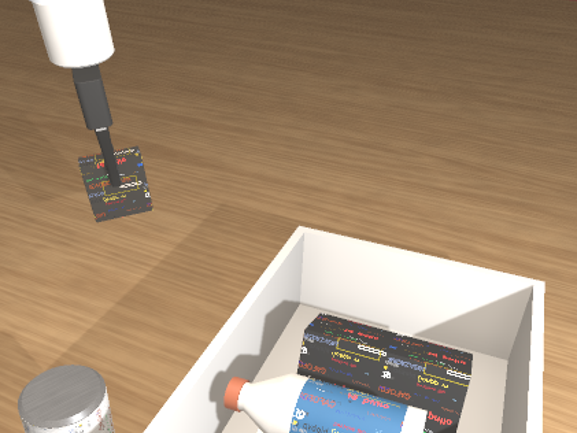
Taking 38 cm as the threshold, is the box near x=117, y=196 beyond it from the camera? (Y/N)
Y
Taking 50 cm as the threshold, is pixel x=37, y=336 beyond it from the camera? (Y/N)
Y
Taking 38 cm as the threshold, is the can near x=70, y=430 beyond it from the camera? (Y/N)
Y
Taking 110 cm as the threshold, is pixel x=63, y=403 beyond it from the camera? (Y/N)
N
